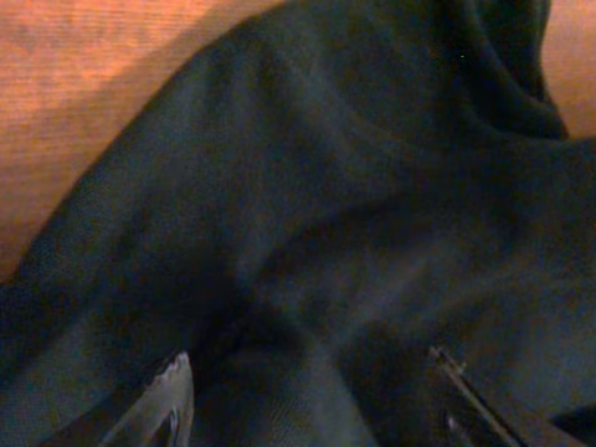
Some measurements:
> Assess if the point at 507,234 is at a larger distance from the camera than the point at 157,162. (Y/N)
Y
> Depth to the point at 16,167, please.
About 12.4 centimeters from the camera.
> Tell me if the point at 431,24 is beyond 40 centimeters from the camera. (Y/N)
N
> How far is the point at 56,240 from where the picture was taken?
It's 12.2 centimeters away.
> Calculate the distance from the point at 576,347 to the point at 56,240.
About 25.6 centimeters apart.
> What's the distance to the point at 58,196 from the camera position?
Close to 12.8 centimeters.
